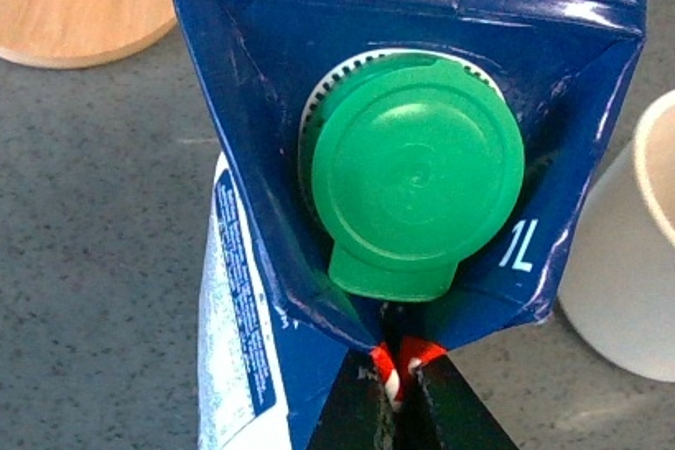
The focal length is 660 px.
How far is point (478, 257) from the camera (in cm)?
9.6
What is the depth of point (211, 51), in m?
0.09
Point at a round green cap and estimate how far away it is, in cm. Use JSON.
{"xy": [410, 175], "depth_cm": 8.8}
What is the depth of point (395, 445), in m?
0.09
